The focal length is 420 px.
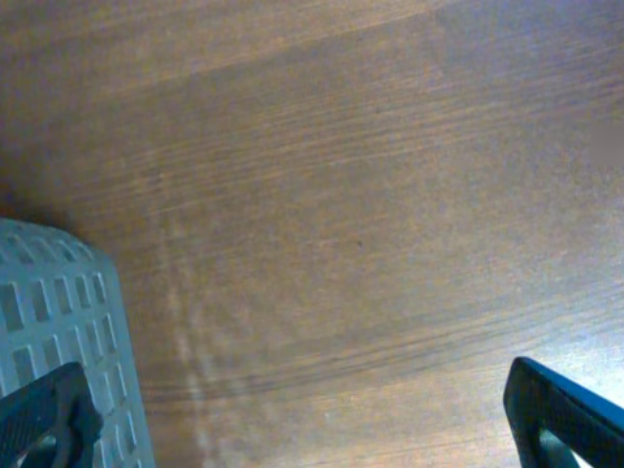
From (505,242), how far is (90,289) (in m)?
0.311

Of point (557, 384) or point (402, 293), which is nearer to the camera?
point (557, 384)

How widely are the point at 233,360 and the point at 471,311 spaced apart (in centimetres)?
19.6

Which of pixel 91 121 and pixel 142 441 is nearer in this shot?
pixel 142 441

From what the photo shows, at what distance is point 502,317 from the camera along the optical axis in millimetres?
330

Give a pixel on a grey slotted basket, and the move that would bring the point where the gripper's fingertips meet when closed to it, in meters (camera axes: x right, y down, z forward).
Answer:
(0,339), offset (-0.150, 0.018, 0.106)

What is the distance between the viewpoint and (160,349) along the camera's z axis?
0.356 m

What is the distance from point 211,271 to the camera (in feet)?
1.157

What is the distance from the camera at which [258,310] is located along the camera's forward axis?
13.72 inches

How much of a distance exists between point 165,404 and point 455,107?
13.51 inches

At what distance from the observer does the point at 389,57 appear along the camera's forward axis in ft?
1.115

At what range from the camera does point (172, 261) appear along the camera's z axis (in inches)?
14.01

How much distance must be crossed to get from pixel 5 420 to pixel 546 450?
9.9 centimetres

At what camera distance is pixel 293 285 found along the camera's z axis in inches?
13.62

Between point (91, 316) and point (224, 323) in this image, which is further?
point (224, 323)

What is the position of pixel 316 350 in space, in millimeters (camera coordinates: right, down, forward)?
(3, 95, 344)

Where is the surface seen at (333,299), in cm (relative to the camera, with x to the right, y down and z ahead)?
(1.7, 5.3, 34.3)

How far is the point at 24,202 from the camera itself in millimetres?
369
